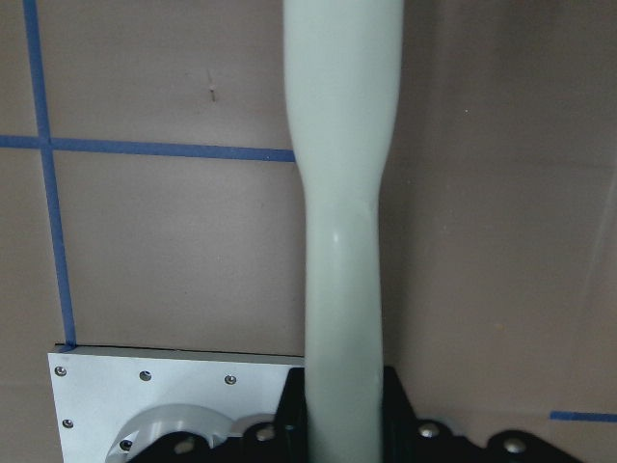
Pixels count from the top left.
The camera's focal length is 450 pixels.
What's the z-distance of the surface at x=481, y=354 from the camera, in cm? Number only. 42.8
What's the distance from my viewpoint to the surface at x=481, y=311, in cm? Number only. 41.4
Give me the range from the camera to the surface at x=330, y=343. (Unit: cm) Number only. 14.1
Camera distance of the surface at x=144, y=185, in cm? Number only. 38.0
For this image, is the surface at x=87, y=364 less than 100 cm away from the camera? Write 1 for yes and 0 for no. 1
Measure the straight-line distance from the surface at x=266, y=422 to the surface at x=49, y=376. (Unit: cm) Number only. 41.4
